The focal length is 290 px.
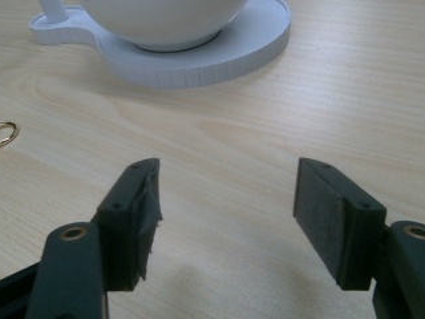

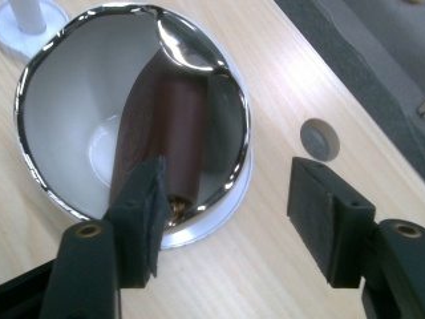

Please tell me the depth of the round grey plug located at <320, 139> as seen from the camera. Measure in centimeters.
Seen from the camera, the round grey plug located at <320, 139> lies at a depth of 32.5 centimeters.

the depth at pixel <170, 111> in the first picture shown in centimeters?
Along the camera's viewing axis, pixel <170, 111> in the first picture shown is 18.6 centimeters out.

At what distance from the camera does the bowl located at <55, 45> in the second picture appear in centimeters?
The camera depth at the bowl located at <55, 45> in the second picture is 15.6 centimeters.

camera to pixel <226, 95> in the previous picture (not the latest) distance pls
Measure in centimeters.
In camera coordinates, pixel <226, 95> in the previous picture (not the latest) has a depth of 19.3 centimeters.

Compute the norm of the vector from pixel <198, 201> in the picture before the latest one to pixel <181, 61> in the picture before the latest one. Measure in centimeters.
Measured in 3D, the distance from pixel <198, 201> in the picture before the latest one to pixel <181, 61> in the picture before the latest one is 11.0 centimeters.

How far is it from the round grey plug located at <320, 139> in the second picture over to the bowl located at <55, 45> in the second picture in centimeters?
As the crow flies, the round grey plug located at <320, 139> in the second picture to the bowl located at <55, 45> in the second picture is 27.1 centimeters.

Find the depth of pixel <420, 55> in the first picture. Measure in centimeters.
The camera depth at pixel <420, 55> in the first picture is 20.4 centimeters.

